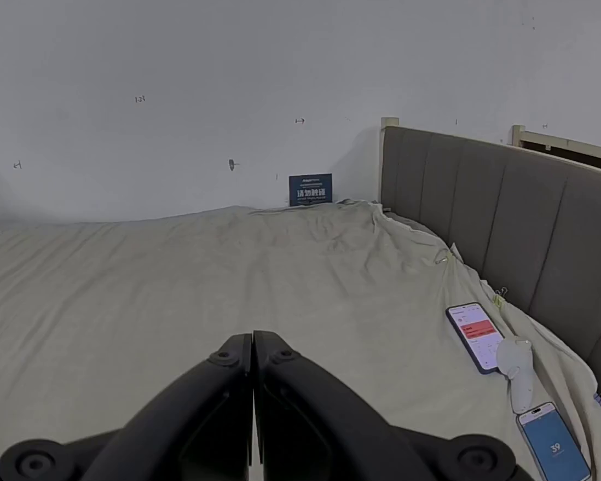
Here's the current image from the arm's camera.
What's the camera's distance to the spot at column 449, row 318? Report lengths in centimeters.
54.0 centimeters

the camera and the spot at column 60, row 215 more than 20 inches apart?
yes

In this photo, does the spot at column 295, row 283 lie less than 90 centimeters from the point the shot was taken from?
yes

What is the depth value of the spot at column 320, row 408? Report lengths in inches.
2.7 inches

